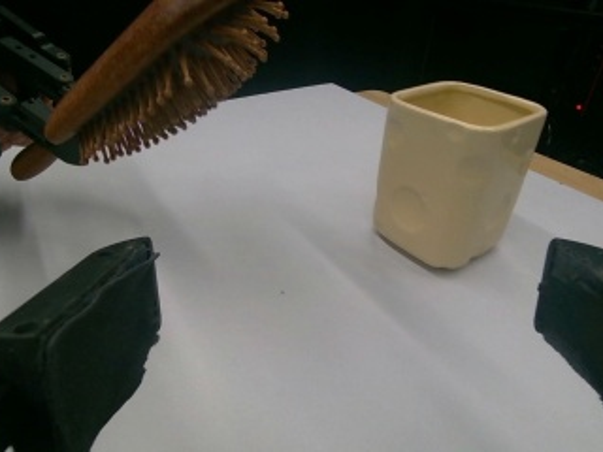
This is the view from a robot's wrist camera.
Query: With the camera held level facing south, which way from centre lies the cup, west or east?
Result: west
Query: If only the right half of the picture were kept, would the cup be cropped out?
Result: no
